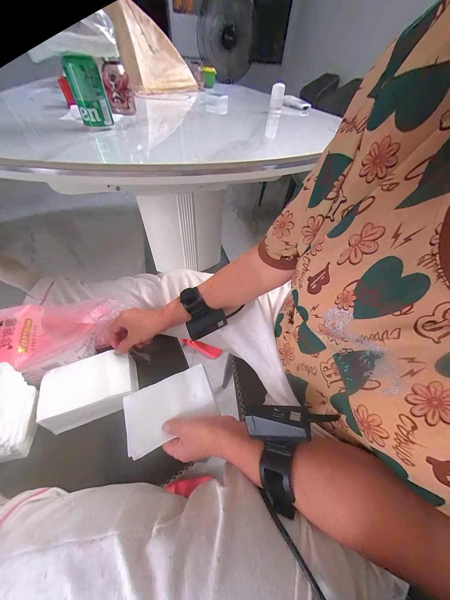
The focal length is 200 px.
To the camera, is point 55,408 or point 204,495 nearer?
point 204,495

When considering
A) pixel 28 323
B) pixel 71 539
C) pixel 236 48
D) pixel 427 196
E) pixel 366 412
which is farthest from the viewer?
pixel 236 48

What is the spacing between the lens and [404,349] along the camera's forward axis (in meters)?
0.163

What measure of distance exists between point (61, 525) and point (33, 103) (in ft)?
3.764

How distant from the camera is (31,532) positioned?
22.2cm

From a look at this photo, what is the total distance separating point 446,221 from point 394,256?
0.117 feet

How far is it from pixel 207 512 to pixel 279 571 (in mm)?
76

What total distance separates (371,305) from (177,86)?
4.644 feet

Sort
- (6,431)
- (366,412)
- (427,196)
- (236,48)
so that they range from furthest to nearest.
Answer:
1. (236,48)
2. (6,431)
3. (366,412)
4. (427,196)

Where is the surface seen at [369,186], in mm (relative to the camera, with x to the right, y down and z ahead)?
(131, -102, 181)

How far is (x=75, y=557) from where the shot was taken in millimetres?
197

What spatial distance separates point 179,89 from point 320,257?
131.5cm

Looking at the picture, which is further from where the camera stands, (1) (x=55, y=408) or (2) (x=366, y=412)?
(1) (x=55, y=408)

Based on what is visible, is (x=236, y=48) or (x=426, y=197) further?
(x=236, y=48)

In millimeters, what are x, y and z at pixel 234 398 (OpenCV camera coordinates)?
(38, 406, 817)

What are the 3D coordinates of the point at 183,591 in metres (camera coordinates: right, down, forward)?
(-0.034, 0.236, 0.161)

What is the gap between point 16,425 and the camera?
316 mm

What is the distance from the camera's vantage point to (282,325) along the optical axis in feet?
1.136

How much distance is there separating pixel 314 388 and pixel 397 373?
0.123 metres

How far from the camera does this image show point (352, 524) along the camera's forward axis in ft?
0.583

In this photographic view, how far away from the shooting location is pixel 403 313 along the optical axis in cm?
16.7

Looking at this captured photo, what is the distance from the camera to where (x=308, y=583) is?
0.167 meters

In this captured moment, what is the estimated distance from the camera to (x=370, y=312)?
0.186m
